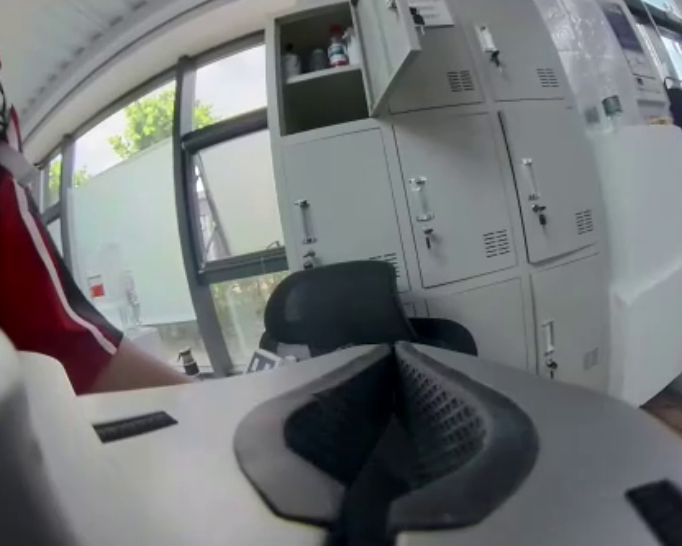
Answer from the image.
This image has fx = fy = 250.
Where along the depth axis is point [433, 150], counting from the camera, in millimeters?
Around 530 mm.
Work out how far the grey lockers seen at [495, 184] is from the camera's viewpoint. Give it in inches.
Maybe 20 in.
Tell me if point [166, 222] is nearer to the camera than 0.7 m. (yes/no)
no
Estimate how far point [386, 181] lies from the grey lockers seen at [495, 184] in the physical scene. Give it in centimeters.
That's roughly 29 cm.
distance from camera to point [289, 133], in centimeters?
About 64 cm.
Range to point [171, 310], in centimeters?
The depth is 164 cm.
